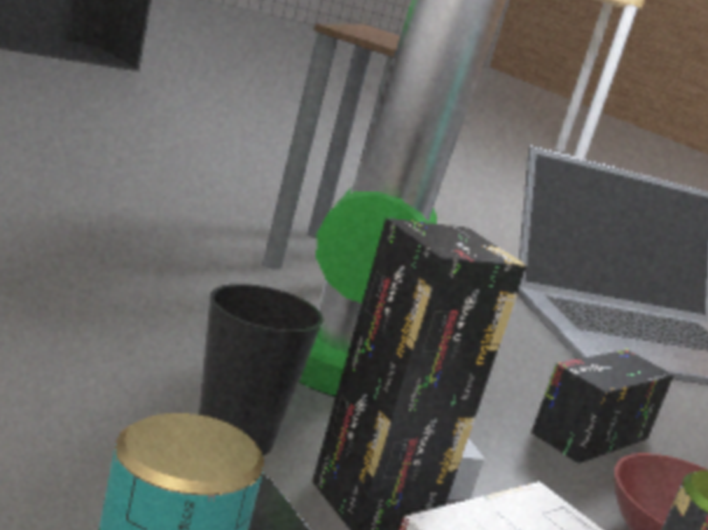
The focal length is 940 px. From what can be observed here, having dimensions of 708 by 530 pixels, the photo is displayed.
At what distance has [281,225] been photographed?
3.576 feet

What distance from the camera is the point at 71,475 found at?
632 mm

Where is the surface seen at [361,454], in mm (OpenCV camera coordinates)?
(5, 129, 634)

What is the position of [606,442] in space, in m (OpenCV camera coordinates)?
(0.234, 0.165, 0.843)

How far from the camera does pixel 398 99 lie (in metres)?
0.781

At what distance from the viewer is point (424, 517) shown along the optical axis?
0.558m

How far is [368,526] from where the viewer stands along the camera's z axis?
0.635m

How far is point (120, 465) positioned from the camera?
1.536 ft

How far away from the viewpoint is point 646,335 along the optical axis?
1.202 metres

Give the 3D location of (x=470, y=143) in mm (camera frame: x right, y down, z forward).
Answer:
(299, -308, 2388)

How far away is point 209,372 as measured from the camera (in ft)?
2.245

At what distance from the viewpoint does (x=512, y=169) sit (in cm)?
220.5
